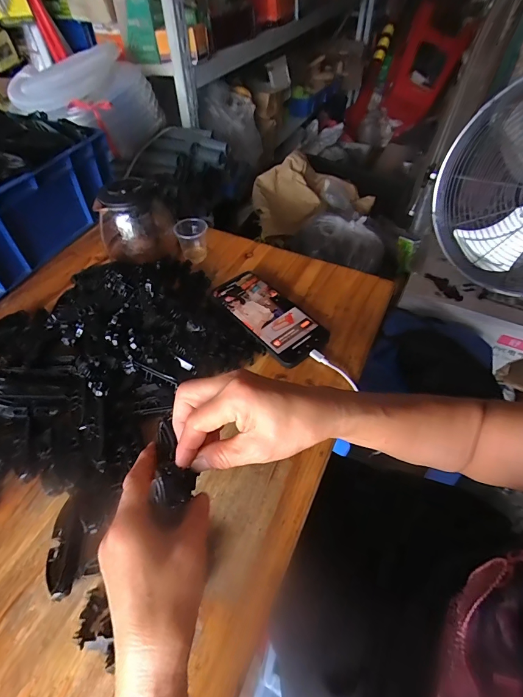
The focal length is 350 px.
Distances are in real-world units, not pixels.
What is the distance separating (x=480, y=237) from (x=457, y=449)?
2.292 ft

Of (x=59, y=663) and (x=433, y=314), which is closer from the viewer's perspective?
(x=59, y=663)

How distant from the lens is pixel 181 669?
18.3 centimetres

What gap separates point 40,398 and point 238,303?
0.834ft

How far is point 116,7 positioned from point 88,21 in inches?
5.63

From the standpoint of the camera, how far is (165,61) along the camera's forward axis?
3.391 feet

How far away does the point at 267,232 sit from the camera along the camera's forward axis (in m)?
0.947

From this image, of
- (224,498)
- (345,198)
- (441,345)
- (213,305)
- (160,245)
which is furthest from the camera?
(345,198)

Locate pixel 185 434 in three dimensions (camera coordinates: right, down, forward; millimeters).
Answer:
(-54, 61, 246)

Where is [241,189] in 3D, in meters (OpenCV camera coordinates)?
(-0.071, -0.550, 1.204)

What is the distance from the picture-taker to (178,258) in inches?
21.64

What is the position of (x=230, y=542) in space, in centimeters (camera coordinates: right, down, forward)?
(-2.7, 17.1, 30.6)

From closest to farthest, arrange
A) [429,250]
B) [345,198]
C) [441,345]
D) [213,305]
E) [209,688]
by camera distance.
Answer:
[209,688] → [213,305] → [441,345] → [429,250] → [345,198]

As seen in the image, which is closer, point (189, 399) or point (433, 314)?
point (189, 399)

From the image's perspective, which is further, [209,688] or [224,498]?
[224,498]

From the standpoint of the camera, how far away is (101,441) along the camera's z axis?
335 millimetres

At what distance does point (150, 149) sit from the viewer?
0.883 metres

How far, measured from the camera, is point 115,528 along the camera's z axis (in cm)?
21.6

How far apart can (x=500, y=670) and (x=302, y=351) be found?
301mm

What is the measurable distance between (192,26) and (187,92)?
0.510ft

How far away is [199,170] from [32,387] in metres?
0.817

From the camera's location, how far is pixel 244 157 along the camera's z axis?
4.183 feet

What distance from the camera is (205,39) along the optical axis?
1000mm
